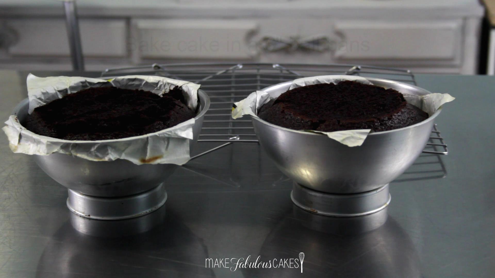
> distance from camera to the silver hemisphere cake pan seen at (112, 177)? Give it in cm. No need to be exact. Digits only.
58
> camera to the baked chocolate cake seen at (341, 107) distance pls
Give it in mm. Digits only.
620
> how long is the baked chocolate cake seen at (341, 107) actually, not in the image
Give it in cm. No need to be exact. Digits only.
14
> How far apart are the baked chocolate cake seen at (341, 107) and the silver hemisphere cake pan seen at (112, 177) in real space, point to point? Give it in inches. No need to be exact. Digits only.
8
